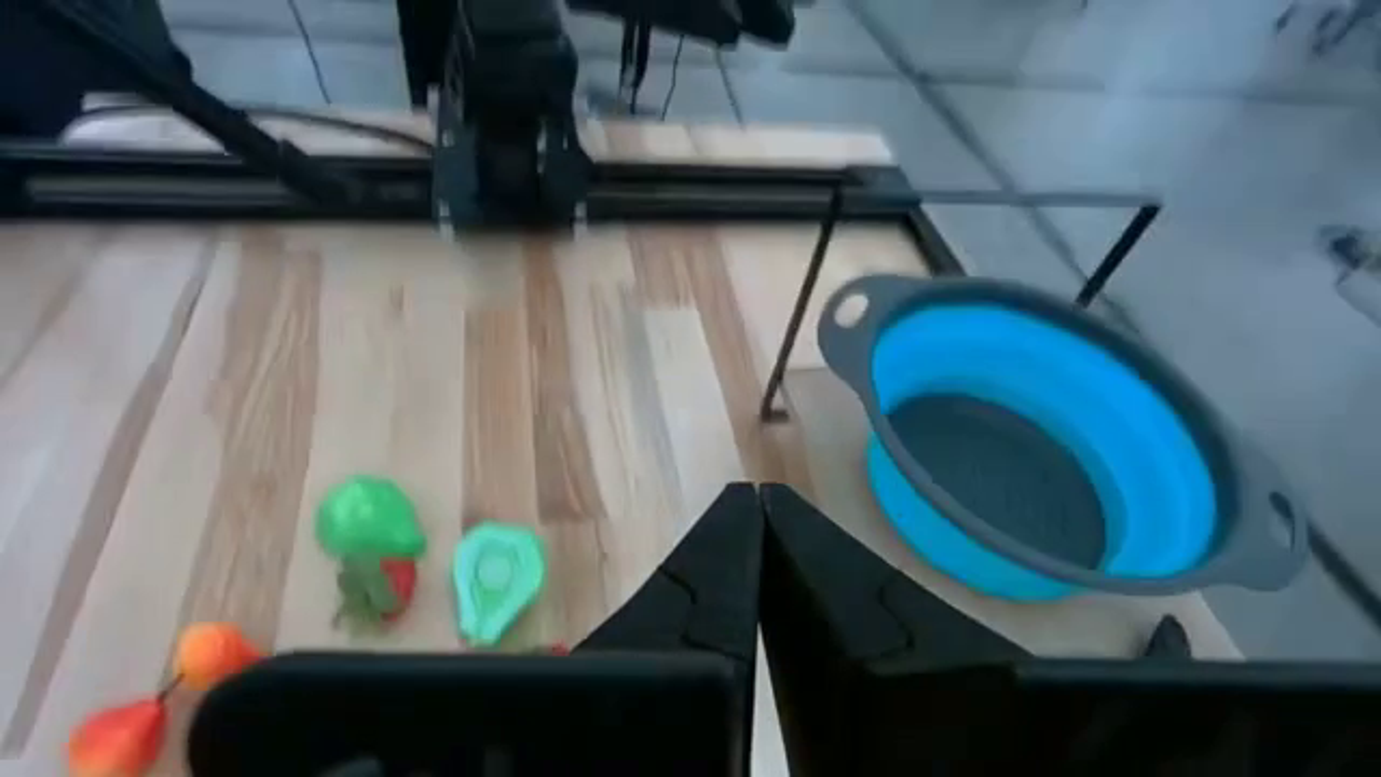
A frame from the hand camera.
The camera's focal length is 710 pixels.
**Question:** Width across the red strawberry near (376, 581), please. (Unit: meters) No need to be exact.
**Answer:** 0.03 m.

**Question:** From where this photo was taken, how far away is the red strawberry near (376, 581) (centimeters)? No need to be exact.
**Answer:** 34 cm.

